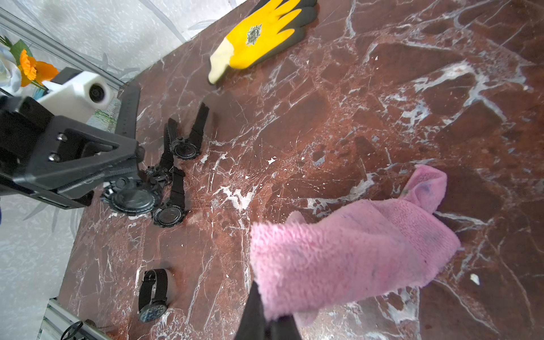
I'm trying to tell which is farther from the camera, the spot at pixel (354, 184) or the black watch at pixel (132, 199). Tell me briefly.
the spot at pixel (354, 184)
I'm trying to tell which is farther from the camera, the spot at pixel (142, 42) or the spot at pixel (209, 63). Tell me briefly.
the spot at pixel (142, 42)
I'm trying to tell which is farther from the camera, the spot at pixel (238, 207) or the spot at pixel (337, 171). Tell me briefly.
the spot at pixel (238, 207)
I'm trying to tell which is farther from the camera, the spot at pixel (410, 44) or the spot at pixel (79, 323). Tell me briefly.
the spot at pixel (79, 323)
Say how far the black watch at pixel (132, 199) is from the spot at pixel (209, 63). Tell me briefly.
~386 millimeters
